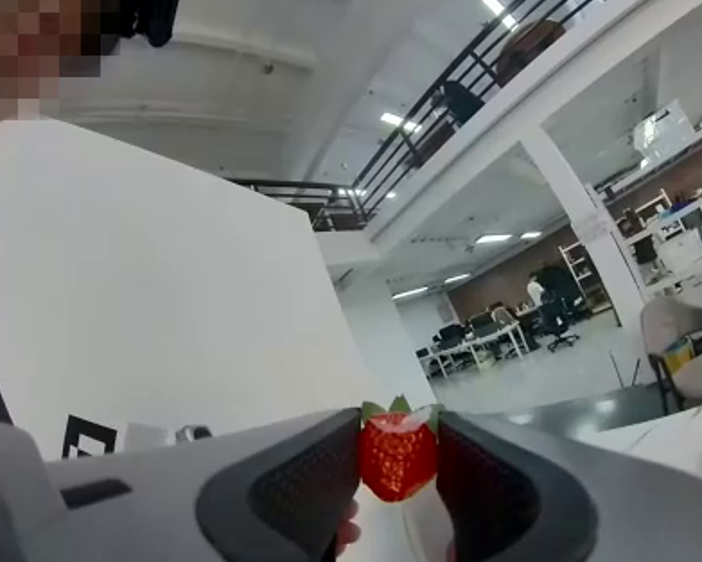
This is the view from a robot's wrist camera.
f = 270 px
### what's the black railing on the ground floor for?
The black railing is along the upper level, not the ground floor, and it looks like a guard rail for the edge.

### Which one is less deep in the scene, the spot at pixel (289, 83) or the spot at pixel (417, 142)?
The spot at pixel (417, 142)

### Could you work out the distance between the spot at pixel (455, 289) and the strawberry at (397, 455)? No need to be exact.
Roughly 625 centimeters

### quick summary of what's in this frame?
A gripper holds a red strawberry-like item with green at the top, next to a big white panel, with an open two-level office with desks and chairs behind.

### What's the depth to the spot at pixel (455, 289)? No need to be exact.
Roughly 588 centimeters

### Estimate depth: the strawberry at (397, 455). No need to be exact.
Roughly 9 centimeters

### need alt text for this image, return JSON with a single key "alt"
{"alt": "Wrist-camera view of dark gripper fingers pinching a red strawberry in a bright two-storey workspace"}

